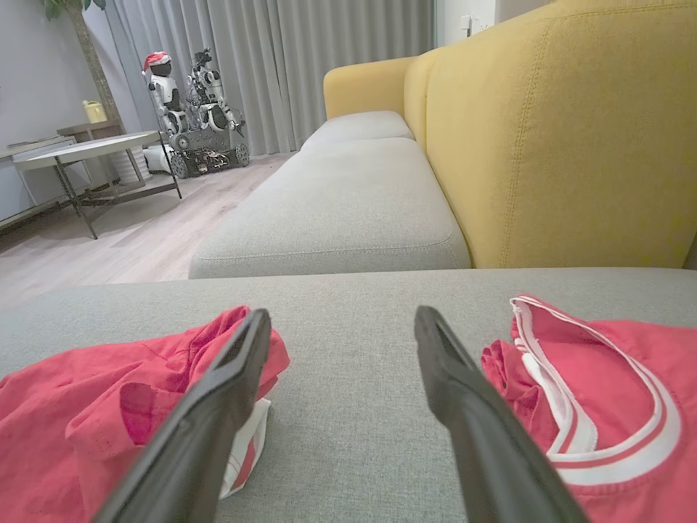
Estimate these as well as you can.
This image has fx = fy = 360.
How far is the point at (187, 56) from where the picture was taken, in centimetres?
About 350.6 cm.
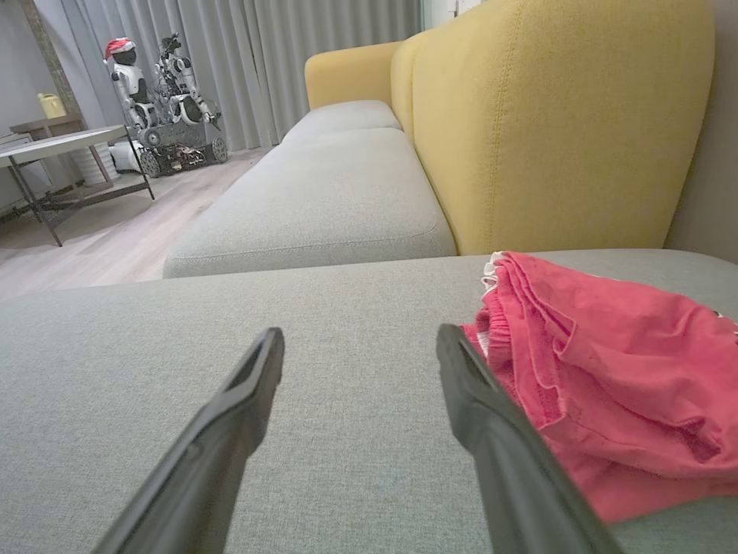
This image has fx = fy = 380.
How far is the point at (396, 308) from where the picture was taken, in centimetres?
About 38.0 cm.
